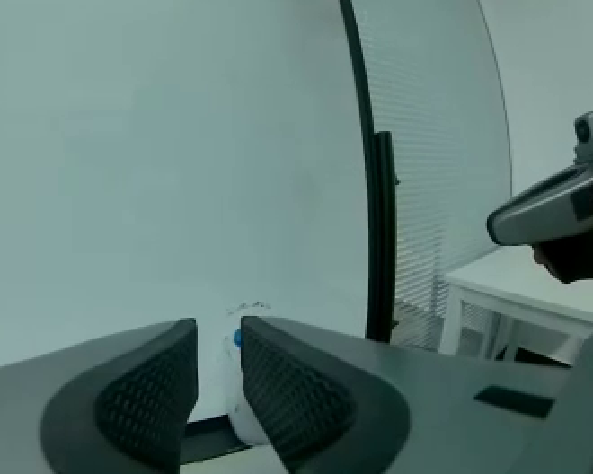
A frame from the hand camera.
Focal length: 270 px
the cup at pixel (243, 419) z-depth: 10 inches
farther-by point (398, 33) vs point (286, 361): 22 inches
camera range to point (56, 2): 5 inches
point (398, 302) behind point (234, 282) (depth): 19 inches
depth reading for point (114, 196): 8 inches
